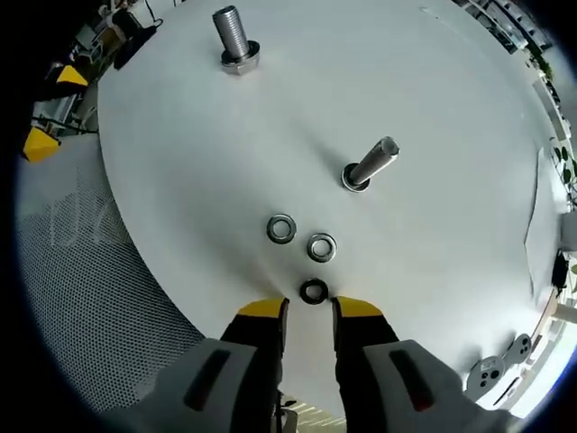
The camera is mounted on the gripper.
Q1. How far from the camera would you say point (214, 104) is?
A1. 12.8 centimeters.

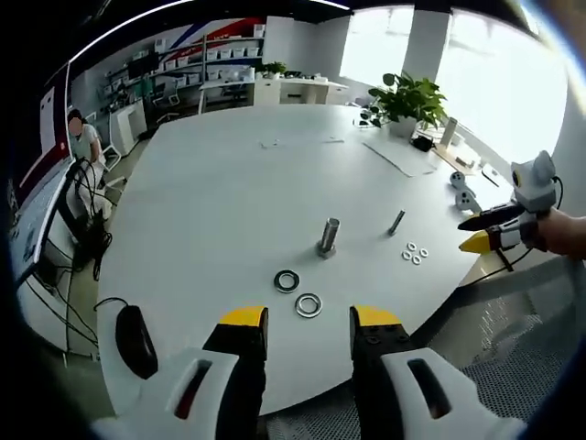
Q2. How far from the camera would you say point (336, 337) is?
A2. 21.8 centimeters.

